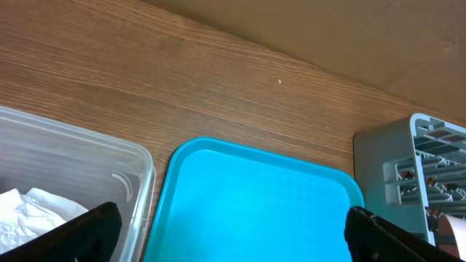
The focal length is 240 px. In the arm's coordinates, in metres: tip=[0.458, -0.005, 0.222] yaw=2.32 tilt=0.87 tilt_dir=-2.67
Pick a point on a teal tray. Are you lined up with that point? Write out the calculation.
Teal tray: pixel (255, 204)
Spot straight below the gripper: (176, 219)
Gap right in the image ~ 0.107 m
Gap up in the image ~ 0.022 m
Image right, in the arm's axes = (cos(yaw), sin(yaw)) = (cos(2.32), sin(2.32)) = (-0.681, 0.732)
Image up, in the arm's axes = (-sin(yaw), cos(yaw)) = (-0.732, -0.681)
Move = gap right * image right + gap up * image up = 0.107 * (-0.681, 0.732) + 0.022 * (-0.732, -0.681) = (-0.089, 0.063) m
Target = tip + move = (0.458, -0.005) + (-0.089, 0.063) = (0.369, 0.058) m
Distance to move = sqrt((-0.089)**2 + 0.063**2) = 0.109 m
Lined up (within 0.02 m)? 0.109 >= 0.02, so no
